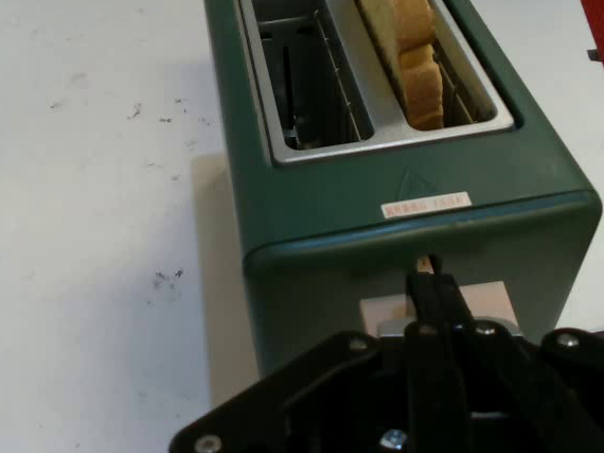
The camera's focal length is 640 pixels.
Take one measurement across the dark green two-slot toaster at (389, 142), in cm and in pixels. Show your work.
Real size ≈ 12.2 cm
Endpoints: (230, 166), (547, 119)
Size in pixels = sqrt((547 - 230)^2 + (166 - 119)^2) = 320 px
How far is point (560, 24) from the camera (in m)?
0.563
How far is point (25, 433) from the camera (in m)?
0.340
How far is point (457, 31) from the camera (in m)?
0.284
